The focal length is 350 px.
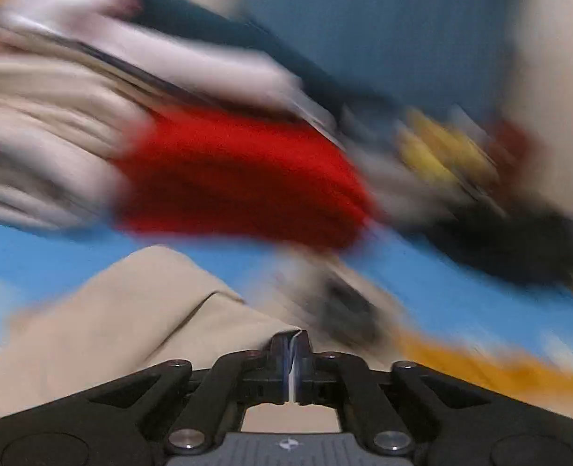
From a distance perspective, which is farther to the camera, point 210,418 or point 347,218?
point 347,218

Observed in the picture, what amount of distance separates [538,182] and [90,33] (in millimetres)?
1798

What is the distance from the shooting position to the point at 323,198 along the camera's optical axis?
0.72 m

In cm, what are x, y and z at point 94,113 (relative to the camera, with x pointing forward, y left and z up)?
(64.1, 41.9, 26.6)

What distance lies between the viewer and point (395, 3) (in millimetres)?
1606

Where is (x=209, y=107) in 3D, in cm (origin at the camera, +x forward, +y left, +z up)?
(73.1, 17.3, 28.3)

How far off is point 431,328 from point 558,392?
27.9cm

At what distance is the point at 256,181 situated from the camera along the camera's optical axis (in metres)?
0.69

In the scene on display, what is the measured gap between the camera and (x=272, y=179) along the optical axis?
2.257ft

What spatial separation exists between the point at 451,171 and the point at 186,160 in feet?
3.81

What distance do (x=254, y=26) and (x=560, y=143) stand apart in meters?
1.45

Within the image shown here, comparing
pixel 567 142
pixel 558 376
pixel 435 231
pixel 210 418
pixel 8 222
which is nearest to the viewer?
pixel 210 418

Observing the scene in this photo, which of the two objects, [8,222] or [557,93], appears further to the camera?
[557,93]

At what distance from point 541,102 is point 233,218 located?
151.1cm

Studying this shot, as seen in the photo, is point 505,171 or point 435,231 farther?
point 505,171

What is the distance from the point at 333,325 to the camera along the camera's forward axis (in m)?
0.47

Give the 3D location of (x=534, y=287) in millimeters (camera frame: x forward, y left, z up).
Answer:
(826, -739, -152)

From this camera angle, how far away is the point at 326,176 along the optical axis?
700mm

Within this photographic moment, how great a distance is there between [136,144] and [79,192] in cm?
15.4

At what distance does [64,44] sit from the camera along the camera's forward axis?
1.925 ft

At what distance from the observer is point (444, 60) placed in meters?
1.75

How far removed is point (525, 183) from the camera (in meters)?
1.31

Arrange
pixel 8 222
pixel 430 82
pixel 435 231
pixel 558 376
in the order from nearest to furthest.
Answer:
pixel 558 376
pixel 8 222
pixel 435 231
pixel 430 82
